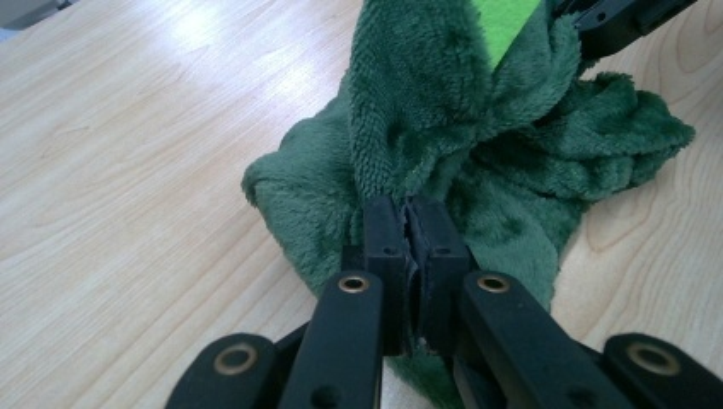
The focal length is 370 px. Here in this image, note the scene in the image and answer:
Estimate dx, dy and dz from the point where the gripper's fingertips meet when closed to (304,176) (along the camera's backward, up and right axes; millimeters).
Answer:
(-8, 17, -28)

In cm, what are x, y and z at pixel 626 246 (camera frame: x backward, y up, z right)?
(-14.7, -1.7, 10.6)

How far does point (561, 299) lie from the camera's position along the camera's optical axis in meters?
0.140

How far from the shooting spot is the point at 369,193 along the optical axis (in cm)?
10.6

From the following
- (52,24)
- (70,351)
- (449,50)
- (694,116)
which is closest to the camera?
(449,50)

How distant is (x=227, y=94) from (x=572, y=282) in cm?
21.8

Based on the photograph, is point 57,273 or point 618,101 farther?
point 57,273

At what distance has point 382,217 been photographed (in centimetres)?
9.1

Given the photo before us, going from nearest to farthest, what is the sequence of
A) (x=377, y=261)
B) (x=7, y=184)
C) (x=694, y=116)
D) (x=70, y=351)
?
(x=377, y=261) < (x=70, y=351) < (x=694, y=116) < (x=7, y=184)

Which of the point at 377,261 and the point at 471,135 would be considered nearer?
the point at 377,261

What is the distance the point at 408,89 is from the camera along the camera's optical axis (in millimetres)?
107

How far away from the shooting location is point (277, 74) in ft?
0.799

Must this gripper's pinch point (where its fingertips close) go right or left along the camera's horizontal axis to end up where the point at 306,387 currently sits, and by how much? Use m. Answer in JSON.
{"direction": "left", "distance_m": 0.017}

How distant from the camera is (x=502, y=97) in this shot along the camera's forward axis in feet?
0.387

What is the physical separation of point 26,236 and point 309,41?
20.3 cm

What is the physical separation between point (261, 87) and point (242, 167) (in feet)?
0.218

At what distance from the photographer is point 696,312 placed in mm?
131

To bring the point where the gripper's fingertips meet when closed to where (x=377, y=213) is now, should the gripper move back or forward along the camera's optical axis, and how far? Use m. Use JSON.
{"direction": "back", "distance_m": 0.020}

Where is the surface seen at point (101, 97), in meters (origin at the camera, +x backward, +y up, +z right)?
(-0.256, 0.075, -0.181)

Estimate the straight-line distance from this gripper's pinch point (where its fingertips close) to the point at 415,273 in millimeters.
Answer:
32

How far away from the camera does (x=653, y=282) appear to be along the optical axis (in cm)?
13.8

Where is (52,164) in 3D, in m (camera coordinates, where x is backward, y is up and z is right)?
(-0.223, 0.025, -0.189)

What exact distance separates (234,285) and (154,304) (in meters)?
0.036

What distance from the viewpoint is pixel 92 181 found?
0.210m

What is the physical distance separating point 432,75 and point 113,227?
177mm

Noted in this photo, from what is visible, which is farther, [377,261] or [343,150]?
[343,150]

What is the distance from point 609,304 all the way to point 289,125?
0.176 metres
